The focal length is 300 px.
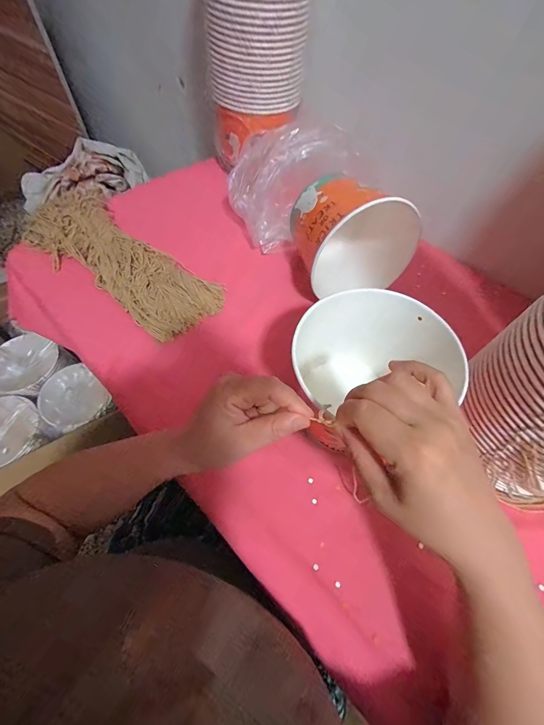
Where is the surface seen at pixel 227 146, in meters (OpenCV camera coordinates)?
(-0.090, -0.438, 0.613)

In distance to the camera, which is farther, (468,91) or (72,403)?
(72,403)

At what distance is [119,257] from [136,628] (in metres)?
0.446

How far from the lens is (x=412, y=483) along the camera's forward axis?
171mm

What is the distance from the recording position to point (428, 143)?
1.451ft

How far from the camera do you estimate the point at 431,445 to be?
0.548 feet

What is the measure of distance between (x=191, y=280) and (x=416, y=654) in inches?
19.27

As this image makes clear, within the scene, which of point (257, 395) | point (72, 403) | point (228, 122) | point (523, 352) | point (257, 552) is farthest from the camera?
point (72, 403)

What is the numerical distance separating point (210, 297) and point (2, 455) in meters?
0.580

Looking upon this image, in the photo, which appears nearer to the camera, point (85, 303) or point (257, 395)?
point (257, 395)

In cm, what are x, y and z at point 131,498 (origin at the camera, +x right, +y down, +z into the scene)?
(-13.7, 13.3, 29.6)

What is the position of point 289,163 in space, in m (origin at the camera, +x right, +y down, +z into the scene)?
(0.026, -0.298, 0.452)

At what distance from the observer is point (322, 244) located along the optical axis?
387 millimetres

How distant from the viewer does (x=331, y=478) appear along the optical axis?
1.142 ft

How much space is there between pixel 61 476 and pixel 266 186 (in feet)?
1.570

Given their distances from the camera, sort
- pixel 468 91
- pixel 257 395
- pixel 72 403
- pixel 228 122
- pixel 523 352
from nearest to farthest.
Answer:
1. pixel 257 395
2. pixel 523 352
3. pixel 468 91
4. pixel 228 122
5. pixel 72 403

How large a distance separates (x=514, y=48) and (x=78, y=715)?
0.787 metres

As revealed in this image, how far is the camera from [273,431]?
0.233 metres

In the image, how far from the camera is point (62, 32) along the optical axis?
981 mm

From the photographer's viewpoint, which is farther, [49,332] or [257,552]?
[49,332]

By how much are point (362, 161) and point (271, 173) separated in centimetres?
13.9

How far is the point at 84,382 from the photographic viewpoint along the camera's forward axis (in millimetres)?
740

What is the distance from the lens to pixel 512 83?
388 mm
